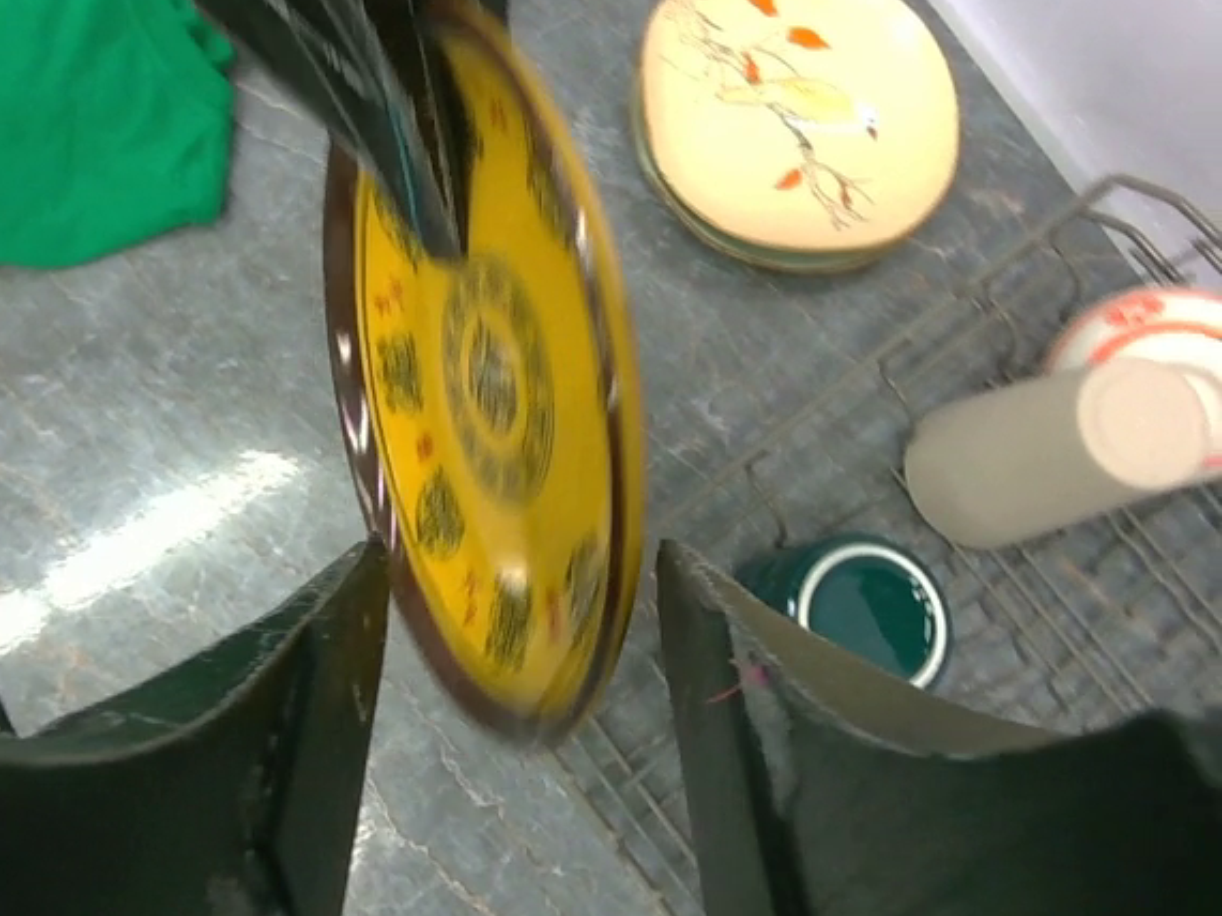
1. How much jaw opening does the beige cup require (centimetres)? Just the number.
7.1
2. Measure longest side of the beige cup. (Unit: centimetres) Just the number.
14.4
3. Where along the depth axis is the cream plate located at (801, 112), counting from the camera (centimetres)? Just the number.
51.3
